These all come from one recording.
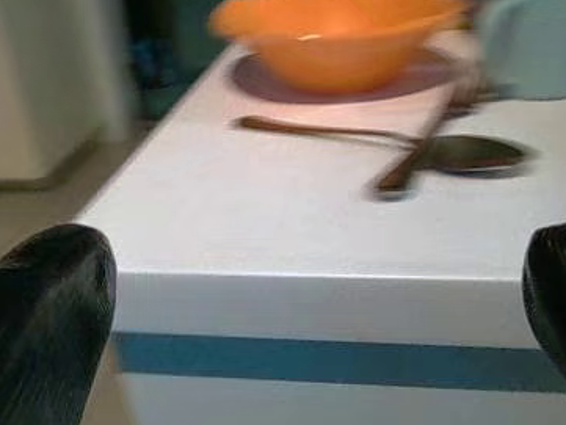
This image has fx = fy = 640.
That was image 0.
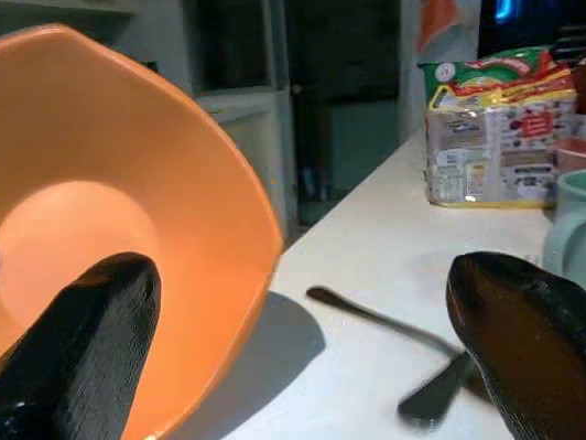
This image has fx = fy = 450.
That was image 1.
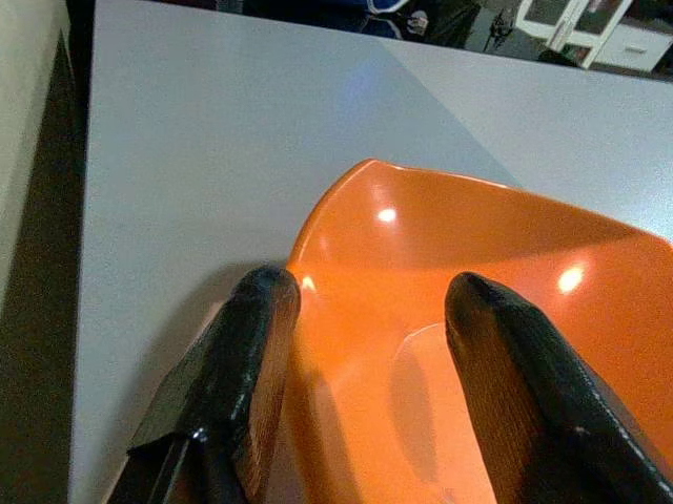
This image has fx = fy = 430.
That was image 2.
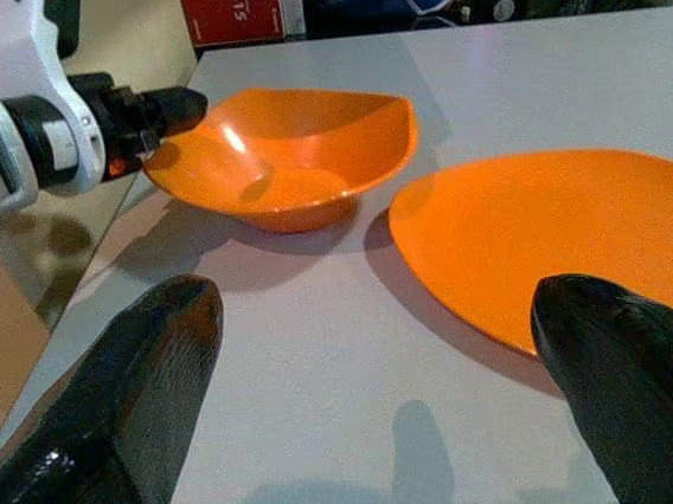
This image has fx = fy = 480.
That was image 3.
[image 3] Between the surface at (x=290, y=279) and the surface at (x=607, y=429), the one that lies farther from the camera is the surface at (x=290, y=279).
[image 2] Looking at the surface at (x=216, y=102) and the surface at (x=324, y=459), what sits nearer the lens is the surface at (x=324, y=459).
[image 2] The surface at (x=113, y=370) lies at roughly 0.151 m from the camera.
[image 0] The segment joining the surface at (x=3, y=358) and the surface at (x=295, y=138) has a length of 0.347 m.
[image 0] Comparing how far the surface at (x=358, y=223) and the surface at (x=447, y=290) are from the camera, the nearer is the surface at (x=447, y=290).
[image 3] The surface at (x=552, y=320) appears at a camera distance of 0.092 m.
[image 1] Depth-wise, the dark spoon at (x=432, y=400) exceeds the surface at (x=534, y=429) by 0.155 m.
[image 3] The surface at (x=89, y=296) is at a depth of 0.305 m.
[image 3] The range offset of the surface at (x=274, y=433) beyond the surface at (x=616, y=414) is 0.140 m.
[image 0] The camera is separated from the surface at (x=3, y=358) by 0.064 m.
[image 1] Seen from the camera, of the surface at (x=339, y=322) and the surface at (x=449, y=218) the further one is the surface at (x=449, y=218).
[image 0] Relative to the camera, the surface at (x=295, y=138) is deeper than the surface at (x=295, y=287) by 0.130 m.
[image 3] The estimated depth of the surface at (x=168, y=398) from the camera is 0.072 m.
